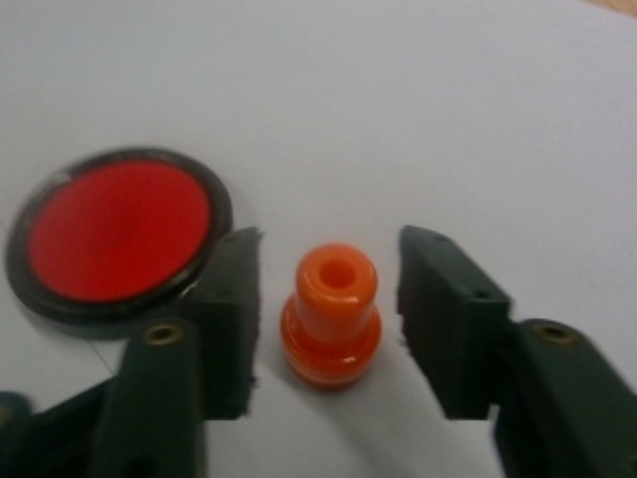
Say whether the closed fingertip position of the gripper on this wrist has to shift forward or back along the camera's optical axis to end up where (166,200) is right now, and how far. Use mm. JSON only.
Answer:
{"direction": "forward", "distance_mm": 24}

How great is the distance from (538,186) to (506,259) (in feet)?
0.126

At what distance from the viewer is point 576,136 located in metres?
0.179

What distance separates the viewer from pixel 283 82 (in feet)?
0.649

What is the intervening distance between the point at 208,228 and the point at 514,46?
184 mm

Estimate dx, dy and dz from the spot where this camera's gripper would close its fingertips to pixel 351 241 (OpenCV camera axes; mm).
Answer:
(9, -5, 31)

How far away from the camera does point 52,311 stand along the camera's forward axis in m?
0.111

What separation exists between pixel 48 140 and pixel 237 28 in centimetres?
11.4

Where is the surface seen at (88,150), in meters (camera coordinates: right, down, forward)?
(-0.093, -0.036, 0.168)

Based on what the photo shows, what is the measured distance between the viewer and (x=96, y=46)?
0.216m

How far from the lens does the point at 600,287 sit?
0.444ft

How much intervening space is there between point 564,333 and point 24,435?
7.5 cm

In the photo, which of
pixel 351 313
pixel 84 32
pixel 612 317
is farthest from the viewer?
pixel 84 32

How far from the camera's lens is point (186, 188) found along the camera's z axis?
14.0 cm

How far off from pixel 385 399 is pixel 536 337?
0.181 feet

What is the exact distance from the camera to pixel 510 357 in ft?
0.219

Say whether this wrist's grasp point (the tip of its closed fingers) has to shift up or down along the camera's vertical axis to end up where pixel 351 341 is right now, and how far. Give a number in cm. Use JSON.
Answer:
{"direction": "down", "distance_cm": 1.8}

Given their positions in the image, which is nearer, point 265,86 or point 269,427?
point 269,427

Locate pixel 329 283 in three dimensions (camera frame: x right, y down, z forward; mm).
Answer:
(2, 10, 98)

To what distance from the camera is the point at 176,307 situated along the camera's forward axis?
11.7 cm

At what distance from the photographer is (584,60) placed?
213 millimetres

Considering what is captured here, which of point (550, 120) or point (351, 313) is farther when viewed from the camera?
point (550, 120)

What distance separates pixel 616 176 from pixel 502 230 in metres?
0.055

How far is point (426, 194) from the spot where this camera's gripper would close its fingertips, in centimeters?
6.2

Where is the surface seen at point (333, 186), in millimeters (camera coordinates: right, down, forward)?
(5, -19, 159)

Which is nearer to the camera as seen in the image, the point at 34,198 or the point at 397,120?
the point at 34,198

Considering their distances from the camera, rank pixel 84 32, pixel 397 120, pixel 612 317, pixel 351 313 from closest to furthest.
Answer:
pixel 351 313 → pixel 612 317 → pixel 397 120 → pixel 84 32
